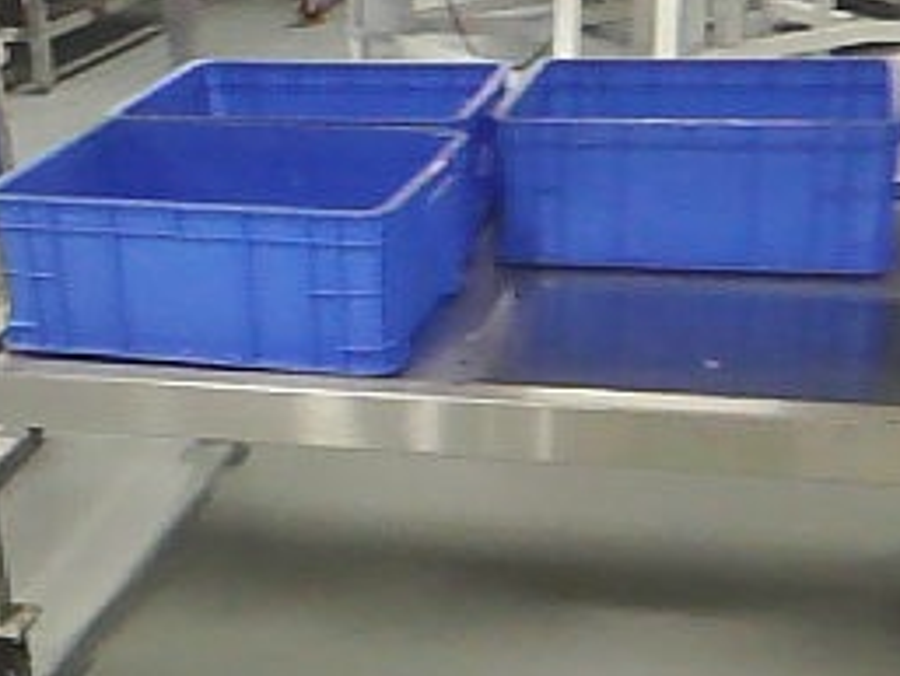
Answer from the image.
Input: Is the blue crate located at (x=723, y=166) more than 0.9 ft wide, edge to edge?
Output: yes
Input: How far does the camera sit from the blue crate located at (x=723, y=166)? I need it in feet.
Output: 5.7 ft
